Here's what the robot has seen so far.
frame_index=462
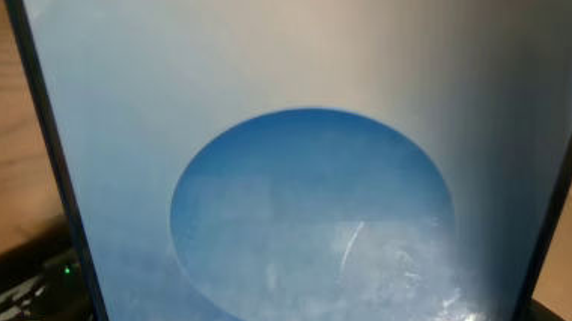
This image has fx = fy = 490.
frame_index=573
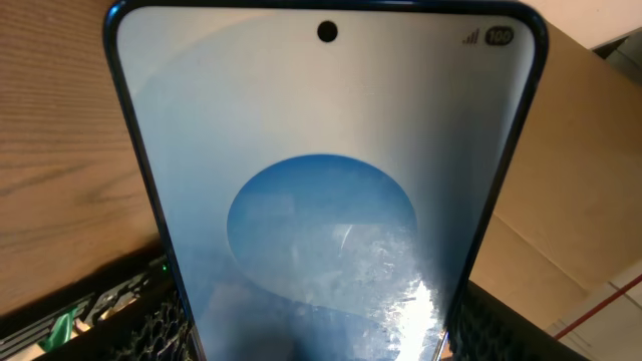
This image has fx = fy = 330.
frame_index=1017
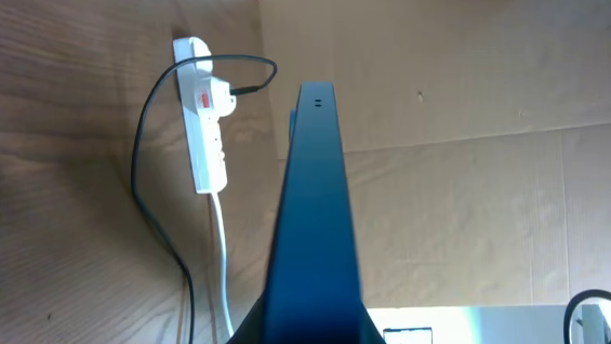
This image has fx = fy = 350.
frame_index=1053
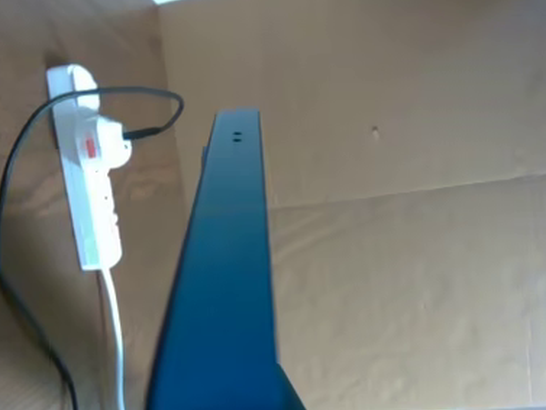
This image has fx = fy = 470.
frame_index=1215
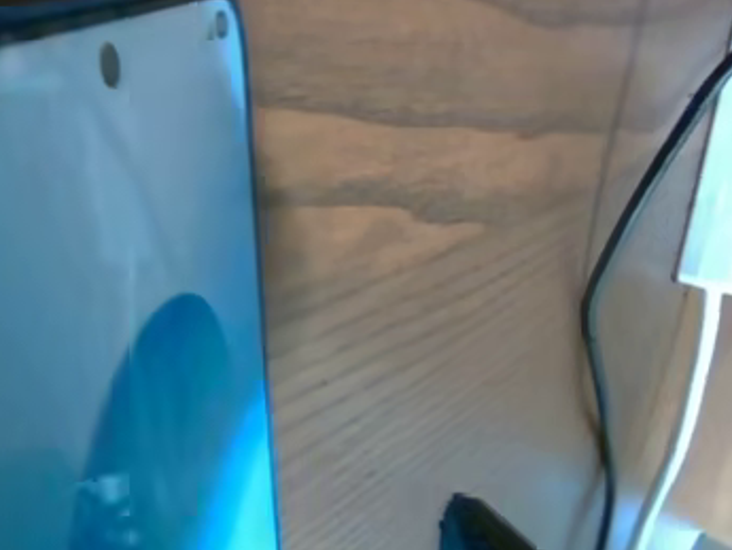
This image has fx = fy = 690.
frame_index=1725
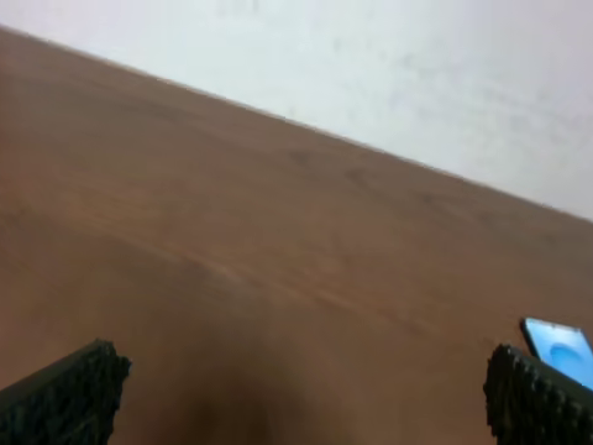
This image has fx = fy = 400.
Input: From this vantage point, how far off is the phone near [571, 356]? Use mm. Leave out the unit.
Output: 397
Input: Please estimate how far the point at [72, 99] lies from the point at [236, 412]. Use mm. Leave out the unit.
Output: 449
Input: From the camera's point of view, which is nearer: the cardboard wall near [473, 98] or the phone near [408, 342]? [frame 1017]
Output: cardboard wall
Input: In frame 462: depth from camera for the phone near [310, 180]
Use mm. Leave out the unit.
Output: 73
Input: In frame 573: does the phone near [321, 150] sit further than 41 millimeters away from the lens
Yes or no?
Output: yes
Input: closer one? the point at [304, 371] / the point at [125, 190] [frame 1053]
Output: point at [125, 190]
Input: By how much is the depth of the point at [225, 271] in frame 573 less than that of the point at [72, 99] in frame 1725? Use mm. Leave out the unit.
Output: 439
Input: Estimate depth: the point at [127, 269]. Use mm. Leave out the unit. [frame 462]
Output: 82
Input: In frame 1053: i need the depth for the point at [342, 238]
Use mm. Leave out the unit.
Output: 870
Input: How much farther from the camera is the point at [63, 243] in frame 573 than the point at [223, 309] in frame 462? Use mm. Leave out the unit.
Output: 228
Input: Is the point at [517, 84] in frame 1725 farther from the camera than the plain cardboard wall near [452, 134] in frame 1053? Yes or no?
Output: no
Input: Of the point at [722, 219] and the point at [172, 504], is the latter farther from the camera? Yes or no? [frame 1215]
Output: no
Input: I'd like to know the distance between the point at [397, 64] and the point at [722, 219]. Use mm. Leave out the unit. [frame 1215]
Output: 254
